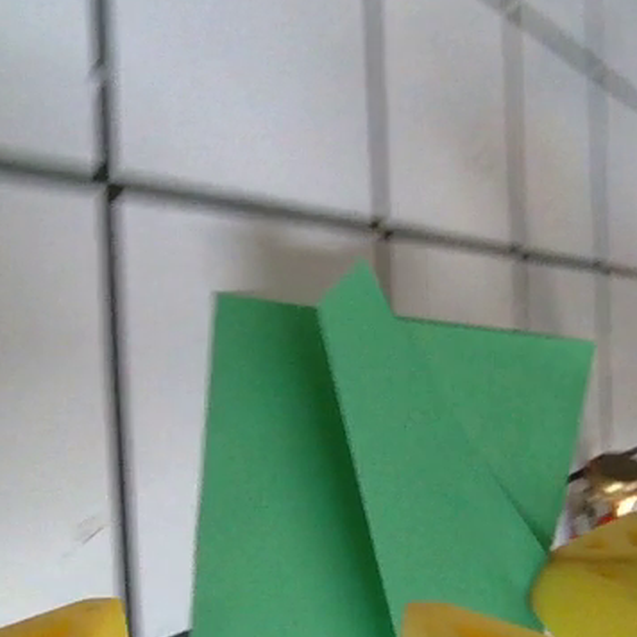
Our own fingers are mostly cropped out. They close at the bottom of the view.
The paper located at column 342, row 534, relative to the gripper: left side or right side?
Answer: Right
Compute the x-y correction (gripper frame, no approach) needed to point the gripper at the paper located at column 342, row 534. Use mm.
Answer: Right 21mm / down 43mm
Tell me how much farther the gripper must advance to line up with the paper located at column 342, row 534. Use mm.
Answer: About 74mm
